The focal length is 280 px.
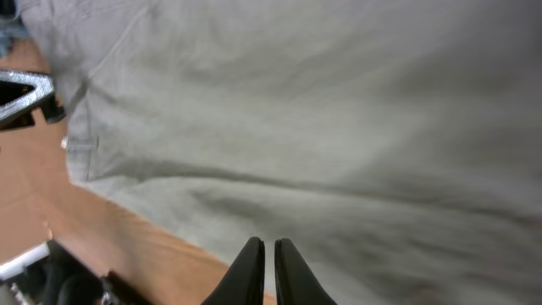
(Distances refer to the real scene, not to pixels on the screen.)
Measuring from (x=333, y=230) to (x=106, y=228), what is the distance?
1.479ft

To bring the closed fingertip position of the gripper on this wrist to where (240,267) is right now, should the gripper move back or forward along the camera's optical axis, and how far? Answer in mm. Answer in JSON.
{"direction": "back", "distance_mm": 25}

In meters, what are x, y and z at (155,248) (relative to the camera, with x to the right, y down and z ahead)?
(-0.159, 0.137, 0.383)

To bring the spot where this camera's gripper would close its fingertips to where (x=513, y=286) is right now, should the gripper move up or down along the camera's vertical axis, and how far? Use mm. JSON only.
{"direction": "down", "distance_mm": 34}

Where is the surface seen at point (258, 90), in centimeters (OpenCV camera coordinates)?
(-0.7, -4.3, 19.4)

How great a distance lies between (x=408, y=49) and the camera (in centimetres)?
13.4

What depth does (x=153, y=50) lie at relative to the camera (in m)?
0.250

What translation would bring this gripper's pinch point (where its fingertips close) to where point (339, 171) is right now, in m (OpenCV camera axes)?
(0.046, -0.022, 0.082)

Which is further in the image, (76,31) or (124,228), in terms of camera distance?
(124,228)

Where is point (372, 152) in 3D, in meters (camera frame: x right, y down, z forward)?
(0.060, 0.001, 0.160)

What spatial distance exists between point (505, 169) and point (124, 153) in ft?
1.109

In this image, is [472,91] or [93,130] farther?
[93,130]

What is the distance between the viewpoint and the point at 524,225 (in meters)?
0.127

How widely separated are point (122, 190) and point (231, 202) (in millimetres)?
175

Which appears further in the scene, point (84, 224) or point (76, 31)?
point (84, 224)

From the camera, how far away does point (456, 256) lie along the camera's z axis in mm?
149

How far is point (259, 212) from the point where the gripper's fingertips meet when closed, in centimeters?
14.0

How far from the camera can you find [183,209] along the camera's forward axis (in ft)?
0.945

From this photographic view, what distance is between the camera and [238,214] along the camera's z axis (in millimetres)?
250

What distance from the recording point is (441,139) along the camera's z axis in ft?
0.449

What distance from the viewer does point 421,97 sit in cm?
13.6

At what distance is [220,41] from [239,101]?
1.77 inches

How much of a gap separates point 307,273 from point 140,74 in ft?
0.884

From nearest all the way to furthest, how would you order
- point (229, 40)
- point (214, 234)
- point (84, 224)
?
point (229, 40)
point (214, 234)
point (84, 224)

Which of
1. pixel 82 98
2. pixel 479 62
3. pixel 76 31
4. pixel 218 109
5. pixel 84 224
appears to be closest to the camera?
pixel 479 62

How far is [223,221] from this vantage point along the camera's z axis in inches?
10.44

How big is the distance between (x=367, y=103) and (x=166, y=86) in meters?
0.184
